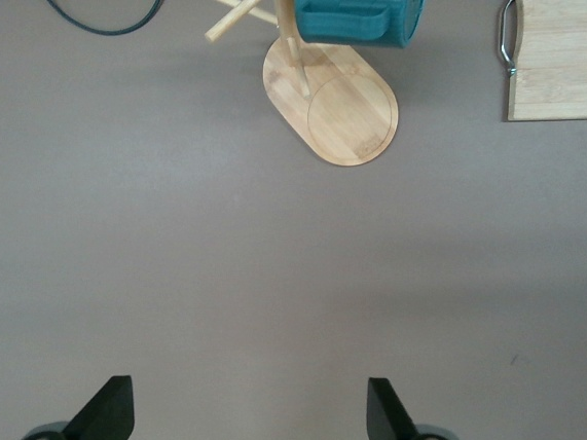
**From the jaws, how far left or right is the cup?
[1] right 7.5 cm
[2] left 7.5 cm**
[1]

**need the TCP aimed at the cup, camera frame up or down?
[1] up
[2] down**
[1]

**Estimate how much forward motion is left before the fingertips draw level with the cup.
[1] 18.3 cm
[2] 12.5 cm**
[1]

